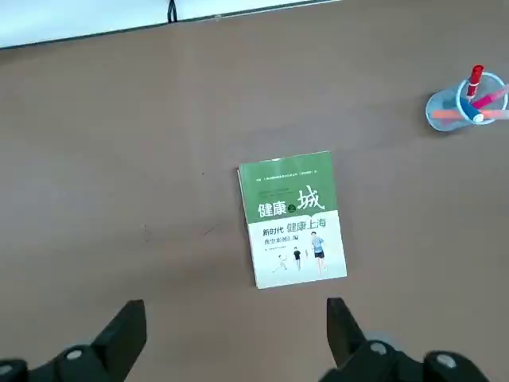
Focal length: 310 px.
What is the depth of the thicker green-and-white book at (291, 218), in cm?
59.3
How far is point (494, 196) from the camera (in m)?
0.64
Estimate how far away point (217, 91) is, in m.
0.62
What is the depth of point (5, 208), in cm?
61.1
